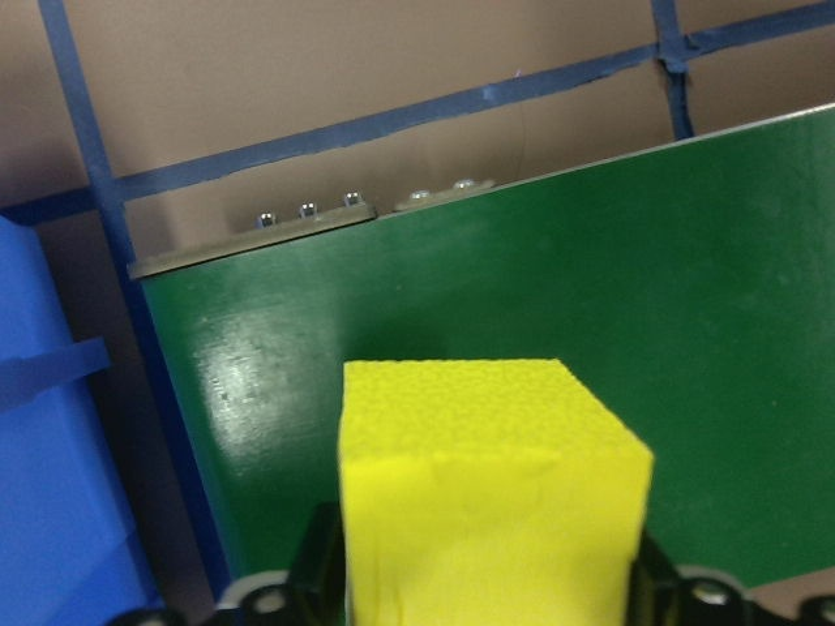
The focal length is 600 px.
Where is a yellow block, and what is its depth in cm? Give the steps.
Position in the image: (491, 481)
Edges: (341, 492), (647, 492)
Apparent size = 647 − 341 = 306 px
Actual size ≈ 6.3 cm
Depth = focal length × actual size ÷ apparent size = 600 × 6.3 ÷ 306 = 12.4 cm
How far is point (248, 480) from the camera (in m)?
0.194
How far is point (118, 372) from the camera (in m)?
0.263
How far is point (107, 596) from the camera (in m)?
0.230
